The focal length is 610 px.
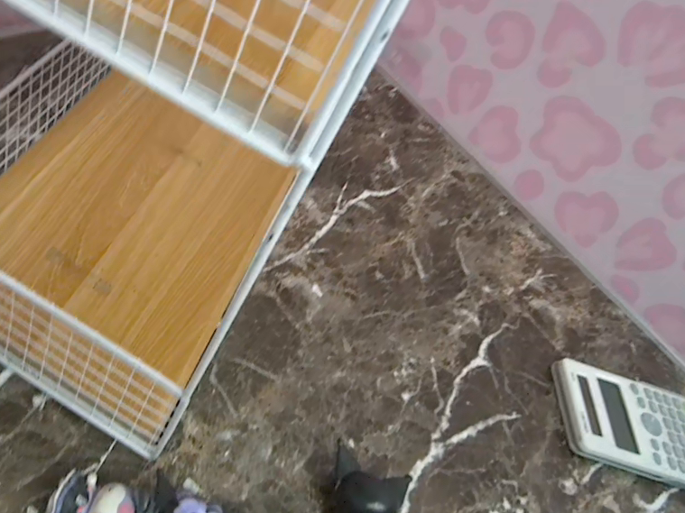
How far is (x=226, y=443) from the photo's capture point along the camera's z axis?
1.279 ft

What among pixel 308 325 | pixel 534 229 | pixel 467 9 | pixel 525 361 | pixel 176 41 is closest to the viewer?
pixel 176 41

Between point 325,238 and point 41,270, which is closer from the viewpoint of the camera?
point 41,270

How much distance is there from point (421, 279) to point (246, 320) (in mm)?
181

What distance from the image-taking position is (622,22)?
688 millimetres

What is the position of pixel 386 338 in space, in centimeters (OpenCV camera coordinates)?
(2.9, 6.2, 50.8)

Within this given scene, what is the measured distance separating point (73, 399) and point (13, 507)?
0.214ft

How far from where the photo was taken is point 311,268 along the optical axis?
20.26 inches

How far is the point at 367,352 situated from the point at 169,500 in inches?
8.11

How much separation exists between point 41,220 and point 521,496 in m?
0.395

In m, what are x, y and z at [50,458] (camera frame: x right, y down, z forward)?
(-0.171, 0.112, 0.329)

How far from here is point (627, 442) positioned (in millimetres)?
546

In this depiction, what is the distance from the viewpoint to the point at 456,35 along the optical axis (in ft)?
2.574

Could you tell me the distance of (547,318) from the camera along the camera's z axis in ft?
2.016

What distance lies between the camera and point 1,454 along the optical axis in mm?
316

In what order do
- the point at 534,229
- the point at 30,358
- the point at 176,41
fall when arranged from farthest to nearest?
the point at 534,229 → the point at 30,358 → the point at 176,41

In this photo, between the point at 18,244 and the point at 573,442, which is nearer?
the point at 18,244

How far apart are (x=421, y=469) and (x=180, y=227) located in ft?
0.784

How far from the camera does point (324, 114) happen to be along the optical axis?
0.182m

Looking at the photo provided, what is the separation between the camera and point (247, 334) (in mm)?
447

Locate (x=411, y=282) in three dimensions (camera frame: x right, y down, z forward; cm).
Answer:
(5.3, 2.1, 55.8)

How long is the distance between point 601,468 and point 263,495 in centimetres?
28.9

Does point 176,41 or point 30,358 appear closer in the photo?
point 176,41
